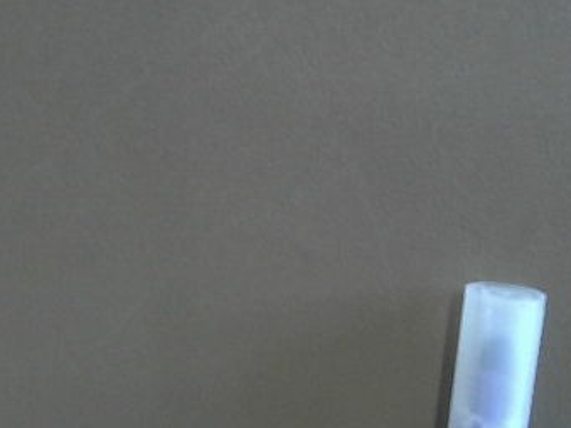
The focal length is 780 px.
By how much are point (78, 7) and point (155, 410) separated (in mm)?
79

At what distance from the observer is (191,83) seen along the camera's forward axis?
0.149 m

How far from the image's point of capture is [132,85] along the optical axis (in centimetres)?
14.9

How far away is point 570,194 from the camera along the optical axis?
0.492 ft

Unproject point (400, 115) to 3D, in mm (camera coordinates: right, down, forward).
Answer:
(22, -19, 149)

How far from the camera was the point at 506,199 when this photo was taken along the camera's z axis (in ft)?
0.493

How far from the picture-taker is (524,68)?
14.6cm

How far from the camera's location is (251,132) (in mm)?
150

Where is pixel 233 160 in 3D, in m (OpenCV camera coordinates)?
(-0.010, -0.010, 0.151)

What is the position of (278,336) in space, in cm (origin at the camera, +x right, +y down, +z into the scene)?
(-0.1, 2.4, 15.6)

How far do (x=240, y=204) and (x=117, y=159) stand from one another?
0.081ft

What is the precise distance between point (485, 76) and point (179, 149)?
2.36 inches

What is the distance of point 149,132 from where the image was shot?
15.0 cm

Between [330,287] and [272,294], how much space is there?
1.2cm

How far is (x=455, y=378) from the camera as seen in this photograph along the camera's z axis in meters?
0.150

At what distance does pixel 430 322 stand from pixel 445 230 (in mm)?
19

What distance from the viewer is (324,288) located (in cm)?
15.4

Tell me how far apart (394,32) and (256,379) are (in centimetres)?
7.3
